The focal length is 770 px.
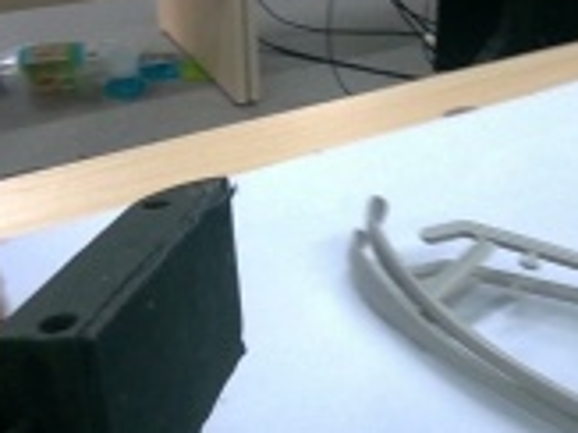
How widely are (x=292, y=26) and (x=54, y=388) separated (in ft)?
7.456

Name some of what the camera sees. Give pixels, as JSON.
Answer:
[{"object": "hanger", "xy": [512, 370]}]

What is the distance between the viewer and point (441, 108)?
61.9 centimetres

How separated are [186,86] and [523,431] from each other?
5.797 feet

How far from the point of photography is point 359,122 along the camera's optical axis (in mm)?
602

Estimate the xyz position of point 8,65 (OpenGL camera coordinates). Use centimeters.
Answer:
(-67.4, 37.9, -207.2)

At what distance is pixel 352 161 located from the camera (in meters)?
0.529

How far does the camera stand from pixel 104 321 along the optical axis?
73 millimetres

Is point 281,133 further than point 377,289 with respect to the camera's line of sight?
Yes

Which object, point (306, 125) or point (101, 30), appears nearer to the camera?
point (306, 125)

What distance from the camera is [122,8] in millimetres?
2397

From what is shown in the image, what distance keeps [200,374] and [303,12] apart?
2300mm

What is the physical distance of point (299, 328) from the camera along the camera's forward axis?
1.324ft

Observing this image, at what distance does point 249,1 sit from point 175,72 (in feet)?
1.210

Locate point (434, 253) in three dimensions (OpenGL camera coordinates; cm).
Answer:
(8.6, -2.2, -44.8)

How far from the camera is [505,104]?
589 millimetres

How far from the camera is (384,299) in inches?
15.70

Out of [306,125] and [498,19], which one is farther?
[498,19]
